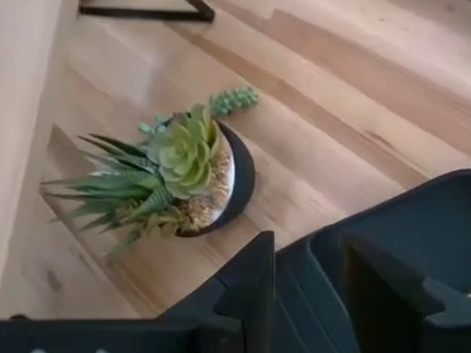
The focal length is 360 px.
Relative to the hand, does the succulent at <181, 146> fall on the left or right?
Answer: left
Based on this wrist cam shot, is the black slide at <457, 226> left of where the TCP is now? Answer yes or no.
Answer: no
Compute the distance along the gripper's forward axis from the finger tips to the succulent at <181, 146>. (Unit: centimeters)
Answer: approximately 16.5cm
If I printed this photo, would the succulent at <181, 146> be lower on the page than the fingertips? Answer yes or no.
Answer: no
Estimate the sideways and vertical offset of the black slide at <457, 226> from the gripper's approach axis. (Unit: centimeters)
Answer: right 10.9cm, down 5.3cm
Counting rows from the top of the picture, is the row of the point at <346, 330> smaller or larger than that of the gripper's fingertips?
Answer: larger
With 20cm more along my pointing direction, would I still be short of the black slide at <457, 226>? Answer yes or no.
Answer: no
